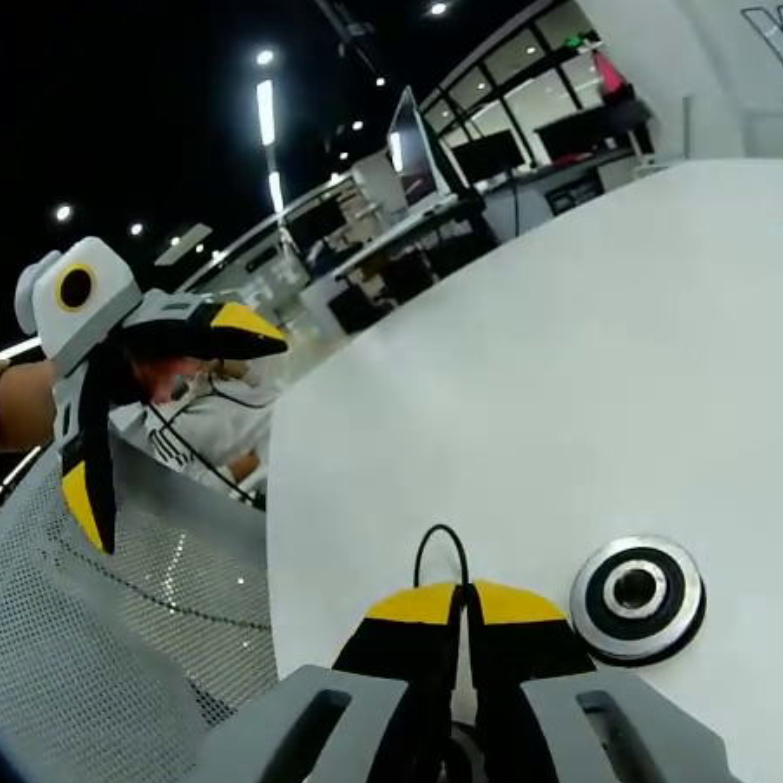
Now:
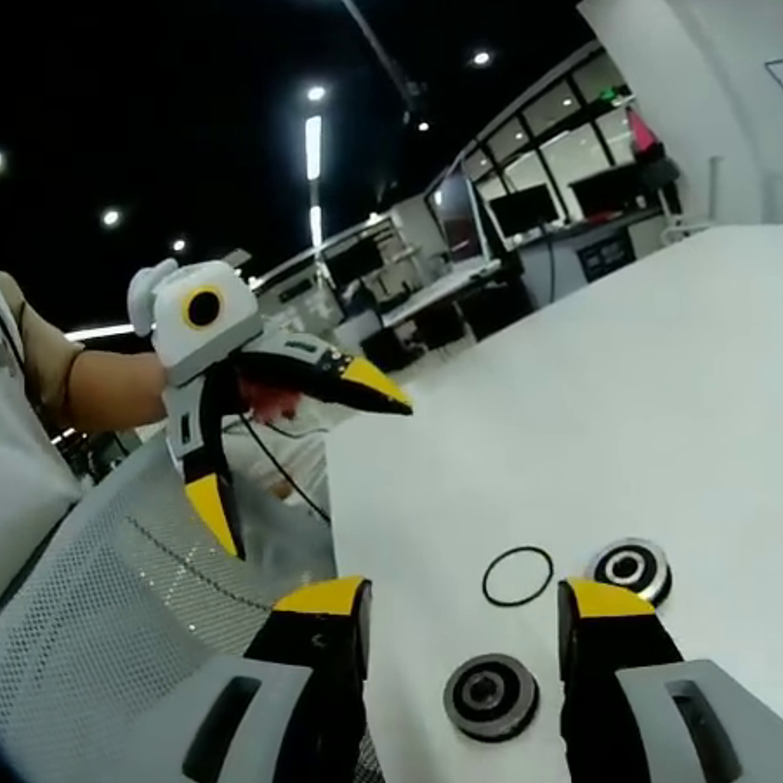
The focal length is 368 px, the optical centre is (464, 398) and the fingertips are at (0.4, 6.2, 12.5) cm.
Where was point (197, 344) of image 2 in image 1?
[75, 327]
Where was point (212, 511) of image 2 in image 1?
[81, 503]
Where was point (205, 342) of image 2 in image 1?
[83, 324]
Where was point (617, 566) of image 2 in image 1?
[620, 586]
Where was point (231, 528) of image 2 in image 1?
[98, 518]
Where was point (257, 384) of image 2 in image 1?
[149, 360]
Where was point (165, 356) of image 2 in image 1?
[48, 347]
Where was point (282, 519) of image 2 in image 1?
[198, 506]
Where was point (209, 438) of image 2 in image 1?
[91, 425]
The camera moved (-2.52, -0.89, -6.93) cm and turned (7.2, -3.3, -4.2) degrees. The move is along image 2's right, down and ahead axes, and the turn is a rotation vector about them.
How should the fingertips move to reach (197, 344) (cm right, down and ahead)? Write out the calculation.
Same point in image 1: (75, 327)
Lens distortion: too large to triangulate
Depth ≈ 18.3 cm
Right of the camera ≈ -16.6 cm
Down from the camera ≈ -3.4 cm
Offset = (right, down, depth) - fingertips = (-16.6, -3.4, 18.3) - (0.4, 6.2, 12.5) = (-17.0, -9.6, 5.8) cm
If I closed now, would that point be between the fingertips? no
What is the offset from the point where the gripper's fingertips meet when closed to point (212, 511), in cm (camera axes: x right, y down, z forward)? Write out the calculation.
Same point in image 1: (81, 503)
Lens distortion: too large to triangulate
Depth ≈ 14.4 cm
Right of the camera ≈ -12.3 cm
Down from the camera ≈ 5.5 cm
Offset = (right, down, depth) - fingertips = (-12.3, 5.5, 14.4) - (0.4, 6.2, 12.5) = (-12.7, -0.7, 1.9) cm
If I closed now, would that point be between the fingertips? no
